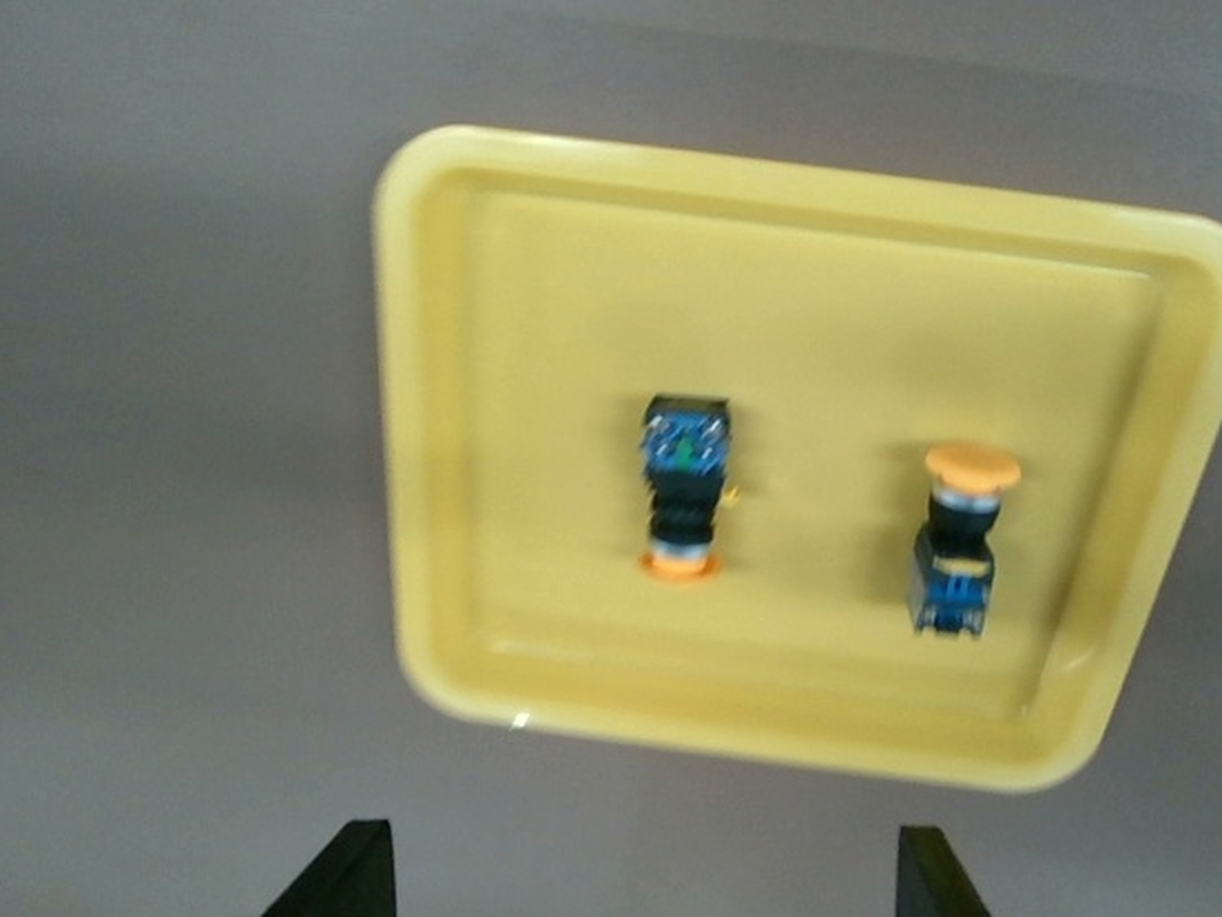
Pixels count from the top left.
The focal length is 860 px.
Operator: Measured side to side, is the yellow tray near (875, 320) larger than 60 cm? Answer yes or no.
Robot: No.
